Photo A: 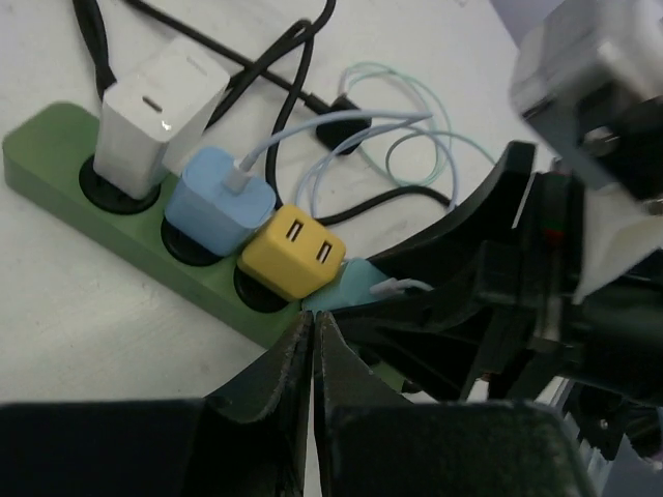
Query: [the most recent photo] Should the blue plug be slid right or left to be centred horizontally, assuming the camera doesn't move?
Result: Right.
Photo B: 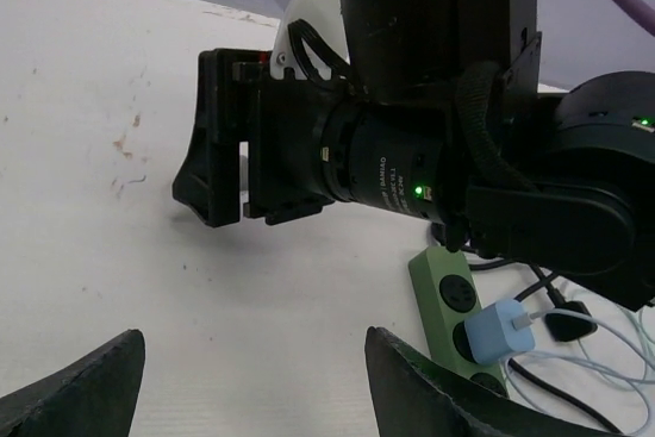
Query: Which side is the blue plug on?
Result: Right.
